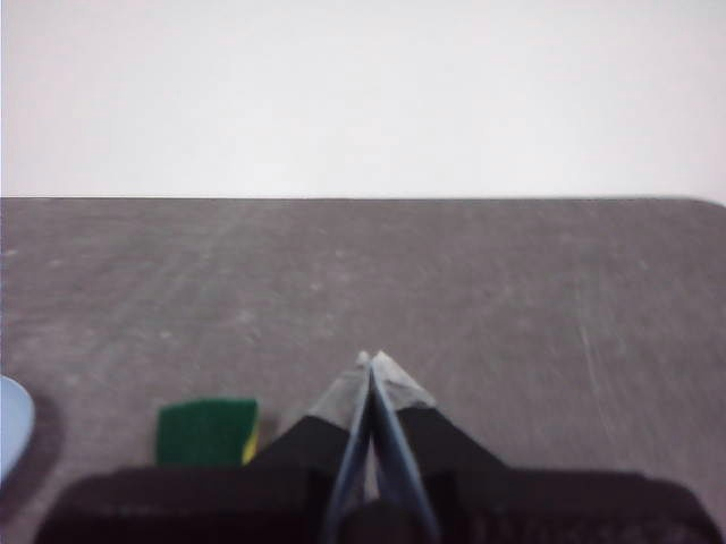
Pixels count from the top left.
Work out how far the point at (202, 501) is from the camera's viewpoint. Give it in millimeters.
53 mm

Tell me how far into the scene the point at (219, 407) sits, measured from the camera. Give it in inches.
13.9 in

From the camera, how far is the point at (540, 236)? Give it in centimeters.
66.3 cm

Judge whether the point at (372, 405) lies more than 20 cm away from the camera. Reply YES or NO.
NO

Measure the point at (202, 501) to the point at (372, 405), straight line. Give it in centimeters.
6.3 cm

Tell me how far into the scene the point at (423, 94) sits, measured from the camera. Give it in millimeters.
727 mm

